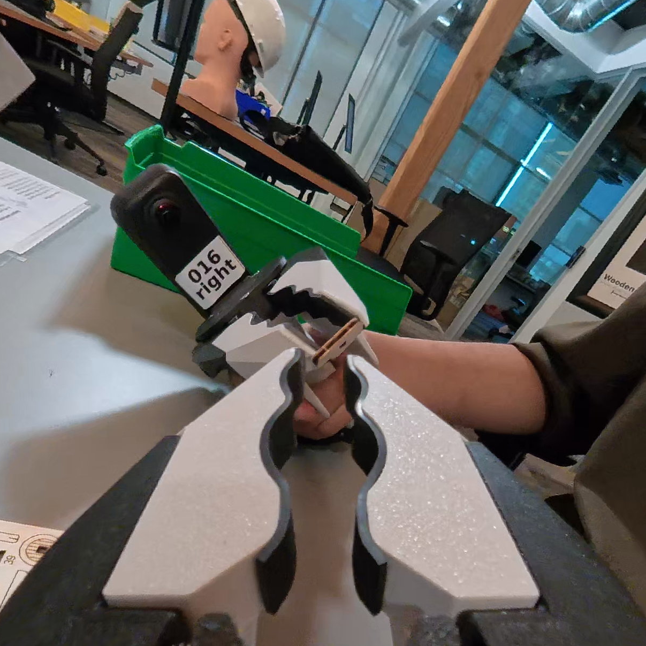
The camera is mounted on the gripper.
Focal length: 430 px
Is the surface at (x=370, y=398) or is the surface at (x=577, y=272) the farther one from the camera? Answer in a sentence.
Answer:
The farther one is the surface at (x=577, y=272).
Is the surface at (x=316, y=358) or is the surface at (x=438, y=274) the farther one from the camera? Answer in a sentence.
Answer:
The farther one is the surface at (x=438, y=274).
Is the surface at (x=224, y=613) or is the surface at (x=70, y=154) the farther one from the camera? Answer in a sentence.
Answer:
The farther one is the surface at (x=70, y=154).
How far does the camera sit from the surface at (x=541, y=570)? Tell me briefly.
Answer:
Estimated at 6.1 centimeters.
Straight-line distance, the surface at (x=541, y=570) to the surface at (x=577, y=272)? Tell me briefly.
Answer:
Roughly 323.2 centimeters in a straight line.
